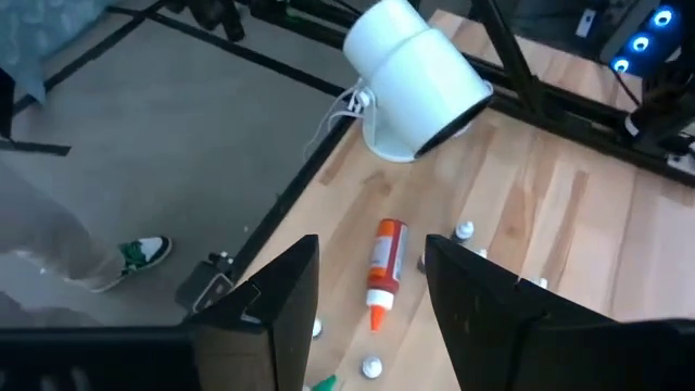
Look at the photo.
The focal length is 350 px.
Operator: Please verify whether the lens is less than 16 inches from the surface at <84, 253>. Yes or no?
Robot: no
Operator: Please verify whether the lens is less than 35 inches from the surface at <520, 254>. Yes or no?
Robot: yes
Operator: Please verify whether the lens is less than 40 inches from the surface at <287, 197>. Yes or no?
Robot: yes
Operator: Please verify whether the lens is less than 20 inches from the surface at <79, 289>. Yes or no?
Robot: no
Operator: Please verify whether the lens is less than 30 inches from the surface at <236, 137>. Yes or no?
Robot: no
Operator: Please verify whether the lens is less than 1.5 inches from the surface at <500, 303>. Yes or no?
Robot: no
